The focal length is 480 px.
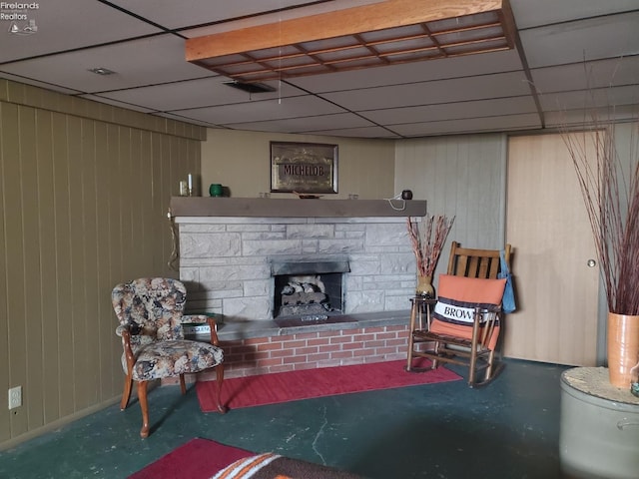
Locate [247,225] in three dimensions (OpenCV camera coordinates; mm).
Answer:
(-608, -122, 4066)

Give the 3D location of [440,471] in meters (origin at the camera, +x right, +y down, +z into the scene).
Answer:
(0.62, 1.19, 2.49)

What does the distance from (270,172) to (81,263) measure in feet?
5.92

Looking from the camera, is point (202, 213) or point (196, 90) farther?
point (202, 213)

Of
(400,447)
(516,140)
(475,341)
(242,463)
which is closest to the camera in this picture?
(242,463)

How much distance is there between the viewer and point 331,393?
352cm

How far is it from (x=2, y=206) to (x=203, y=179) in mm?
1741

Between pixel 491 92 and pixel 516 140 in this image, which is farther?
pixel 516 140

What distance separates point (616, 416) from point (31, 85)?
129 inches

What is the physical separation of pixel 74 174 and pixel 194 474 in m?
1.97

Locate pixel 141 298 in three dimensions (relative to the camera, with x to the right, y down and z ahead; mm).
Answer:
(-1229, 410, 3340)

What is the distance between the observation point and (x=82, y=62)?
229 cm

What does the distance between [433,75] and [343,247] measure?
2164 mm

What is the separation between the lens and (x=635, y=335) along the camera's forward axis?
6.15 ft

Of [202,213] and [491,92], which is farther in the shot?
[202,213]

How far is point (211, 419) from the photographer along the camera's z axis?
10.1ft

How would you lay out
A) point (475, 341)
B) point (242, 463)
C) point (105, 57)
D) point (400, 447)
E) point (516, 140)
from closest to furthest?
1. point (242, 463)
2. point (105, 57)
3. point (400, 447)
4. point (475, 341)
5. point (516, 140)

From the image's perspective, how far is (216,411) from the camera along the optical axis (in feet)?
10.5

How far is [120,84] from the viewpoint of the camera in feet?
8.84

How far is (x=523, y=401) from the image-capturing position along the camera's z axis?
343 centimetres

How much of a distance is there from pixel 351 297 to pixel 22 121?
9.37ft

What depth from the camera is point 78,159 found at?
10.2 feet

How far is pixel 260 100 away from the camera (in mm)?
3051
